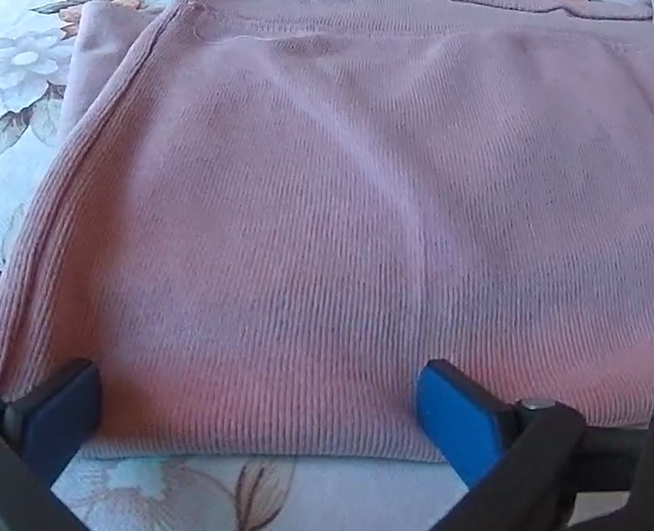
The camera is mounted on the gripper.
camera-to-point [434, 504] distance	13.5 centimeters.
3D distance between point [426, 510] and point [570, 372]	5.8 centimeters.
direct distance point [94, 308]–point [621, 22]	35.2 centimeters.
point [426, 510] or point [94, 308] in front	Point [426, 510].
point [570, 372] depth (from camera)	16.2 centimeters.
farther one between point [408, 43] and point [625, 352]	Point [408, 43].
